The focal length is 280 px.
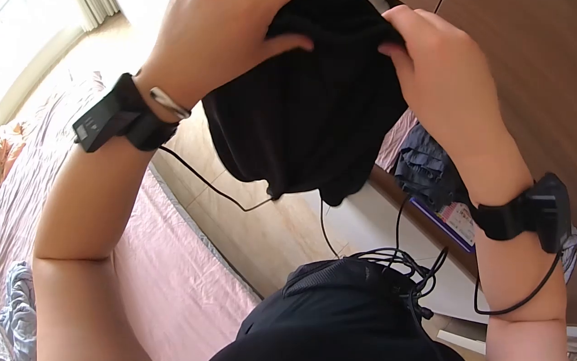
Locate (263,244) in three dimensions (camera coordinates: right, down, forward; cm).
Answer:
(-14.3, 35.2, 151.4)

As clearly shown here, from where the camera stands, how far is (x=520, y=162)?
0.574 ft

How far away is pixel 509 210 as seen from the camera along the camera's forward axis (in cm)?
18.2

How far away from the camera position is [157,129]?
0.711ft

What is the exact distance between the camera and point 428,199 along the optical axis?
0.652m

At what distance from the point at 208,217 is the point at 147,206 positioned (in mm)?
489

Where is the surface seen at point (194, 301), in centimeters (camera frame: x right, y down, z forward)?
(-36.4, 44.4, 93.9)

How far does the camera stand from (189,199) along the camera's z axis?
5.228ft

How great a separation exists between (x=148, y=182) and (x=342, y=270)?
0.966m

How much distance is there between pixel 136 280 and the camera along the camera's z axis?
972 mm

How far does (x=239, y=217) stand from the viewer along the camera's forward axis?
153.0cm

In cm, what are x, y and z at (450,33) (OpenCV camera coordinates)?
(11.9, -11.6, 16.7)

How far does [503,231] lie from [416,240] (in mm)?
1642

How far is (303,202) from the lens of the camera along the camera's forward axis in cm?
155.6

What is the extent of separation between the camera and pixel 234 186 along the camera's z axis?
1633 mm

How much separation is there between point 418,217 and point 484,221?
20.40 inches
